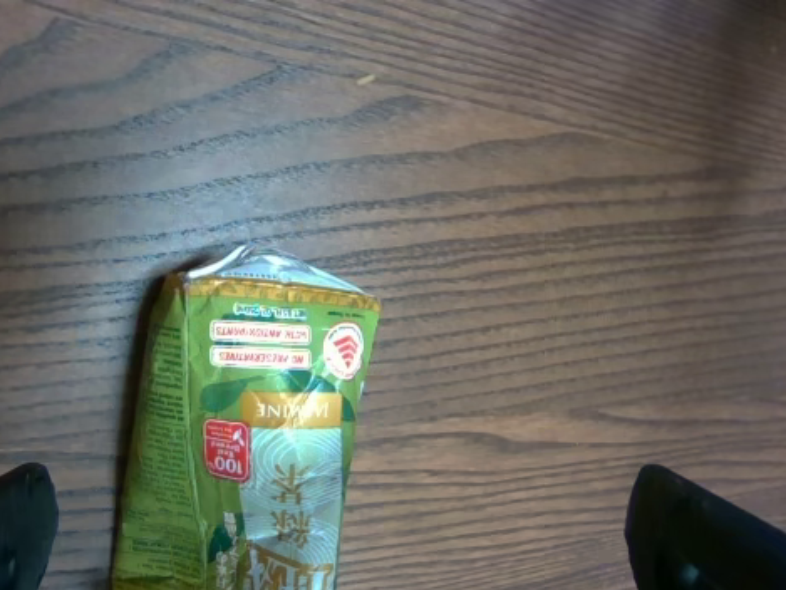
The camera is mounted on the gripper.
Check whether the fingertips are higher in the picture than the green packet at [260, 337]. no
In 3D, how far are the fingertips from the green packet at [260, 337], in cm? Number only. 4.7
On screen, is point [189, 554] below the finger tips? yes
